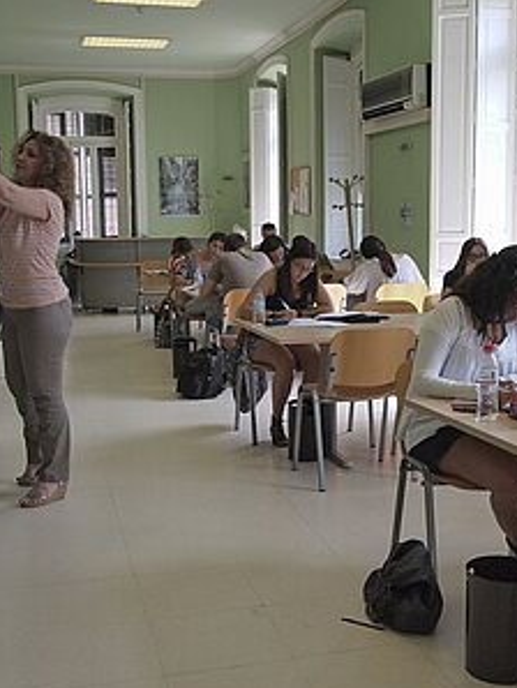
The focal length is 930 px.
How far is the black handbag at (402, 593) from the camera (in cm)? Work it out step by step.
Edge pixels: (411, 538), (411, 635)
Physical size ≈ 30.9 cm
Size in pixels = 635 − 538 = 97 px
Depth = focal length × physical size / size in pixels = 930 × 30.9 / 97 = 296.3 cm
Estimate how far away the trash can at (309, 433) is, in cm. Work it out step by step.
Edge pixels: (309, 397), (309, 462)
Physical size ≈ 34.4 cm
Size in pixels = 462 − 397 = 65 px
Depth = focal length × physical size / size in pixels = 930 × 34.4 / 65 = 492.2 cm
